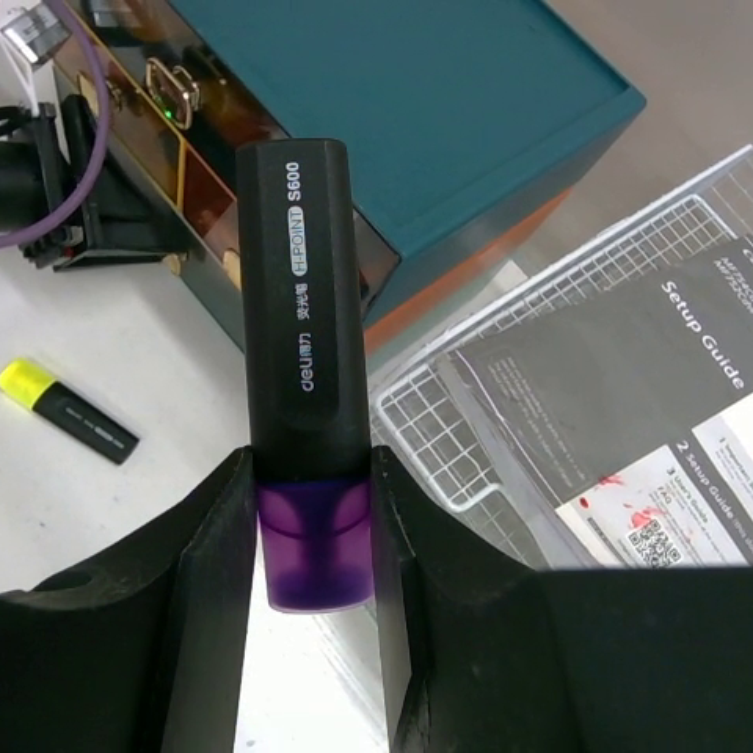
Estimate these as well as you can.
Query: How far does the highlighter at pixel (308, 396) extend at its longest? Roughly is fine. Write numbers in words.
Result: ten centimetres
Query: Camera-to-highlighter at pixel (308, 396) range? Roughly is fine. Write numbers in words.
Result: thirteen centimetres
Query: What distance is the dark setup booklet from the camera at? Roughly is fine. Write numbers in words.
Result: thirty-one centimetres
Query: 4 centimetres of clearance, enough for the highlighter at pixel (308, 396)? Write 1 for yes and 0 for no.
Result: 1
